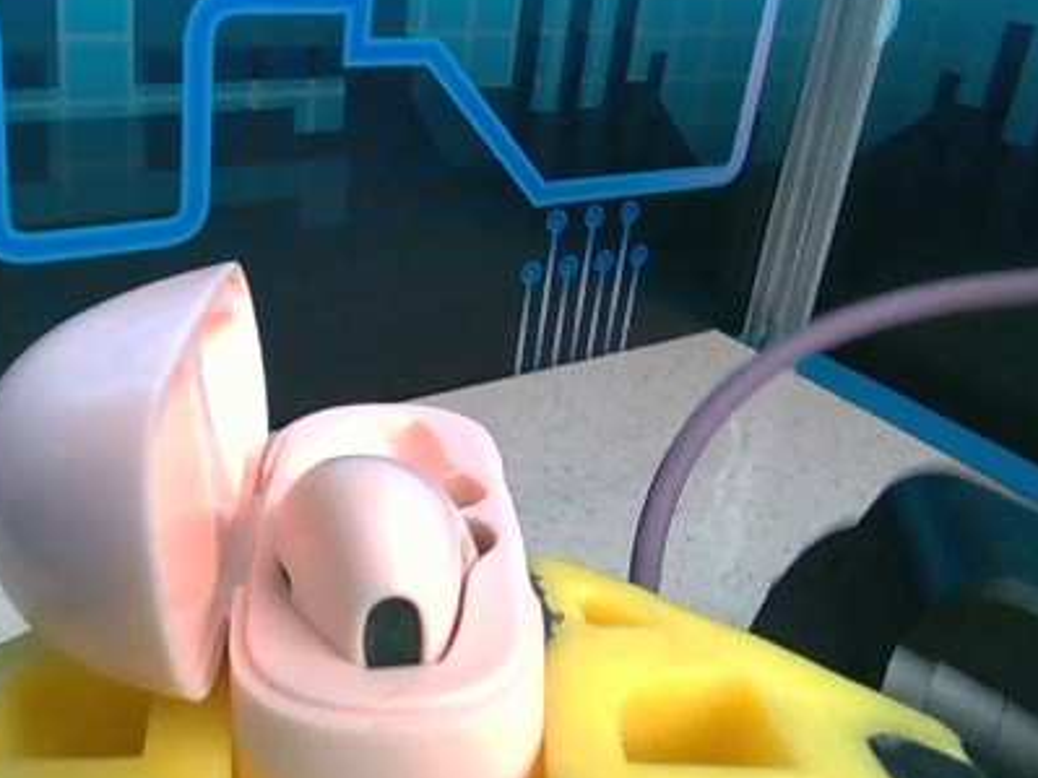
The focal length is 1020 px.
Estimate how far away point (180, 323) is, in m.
0.070
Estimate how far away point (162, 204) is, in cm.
59.3
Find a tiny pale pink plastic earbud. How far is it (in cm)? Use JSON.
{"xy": [373, 547], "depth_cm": 6.0}
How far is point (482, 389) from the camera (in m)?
0.768
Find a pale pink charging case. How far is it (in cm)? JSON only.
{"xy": [131, 477], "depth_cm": 5.6}
